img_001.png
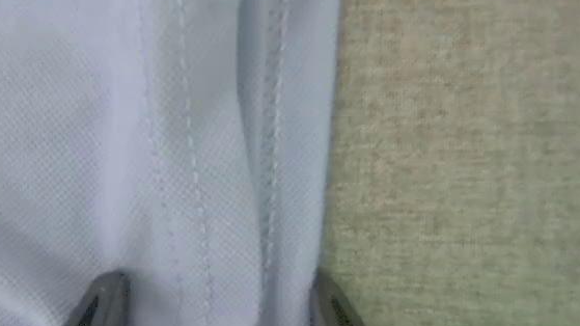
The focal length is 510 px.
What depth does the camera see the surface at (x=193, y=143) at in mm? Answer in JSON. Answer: {"result_mm": 92}
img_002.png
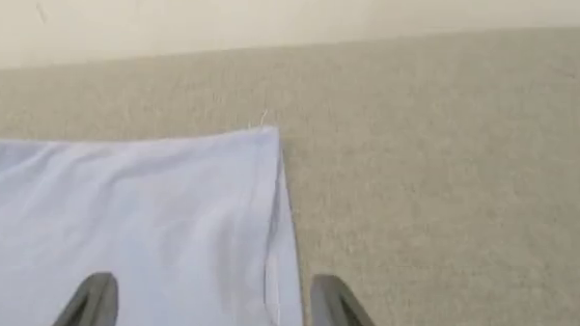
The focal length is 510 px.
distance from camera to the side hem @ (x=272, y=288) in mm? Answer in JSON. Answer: {"result_mm": 237}
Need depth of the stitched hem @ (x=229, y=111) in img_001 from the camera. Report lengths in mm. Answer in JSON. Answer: {"result_mm": 94}
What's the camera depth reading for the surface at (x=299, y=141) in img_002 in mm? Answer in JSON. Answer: {"result_mm": 325}
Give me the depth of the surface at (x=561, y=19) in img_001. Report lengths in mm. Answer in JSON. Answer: {"result_mm": 102}
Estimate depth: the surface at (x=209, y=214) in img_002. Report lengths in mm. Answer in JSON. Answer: {"result_mm": 271}
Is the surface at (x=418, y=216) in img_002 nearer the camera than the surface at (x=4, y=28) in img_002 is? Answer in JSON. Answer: {"result": true}
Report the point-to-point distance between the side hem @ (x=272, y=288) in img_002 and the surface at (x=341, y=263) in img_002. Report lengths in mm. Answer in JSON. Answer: {"result_mm": 37}
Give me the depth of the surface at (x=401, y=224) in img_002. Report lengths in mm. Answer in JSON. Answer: {"result_mm": 271}
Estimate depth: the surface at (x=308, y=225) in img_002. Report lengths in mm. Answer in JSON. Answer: {"result_mm": 269}
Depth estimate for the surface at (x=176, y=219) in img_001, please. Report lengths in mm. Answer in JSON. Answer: {"result_mm": 91}
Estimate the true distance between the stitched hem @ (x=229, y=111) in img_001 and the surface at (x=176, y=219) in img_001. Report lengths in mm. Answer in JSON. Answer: {"result_mm": 22}
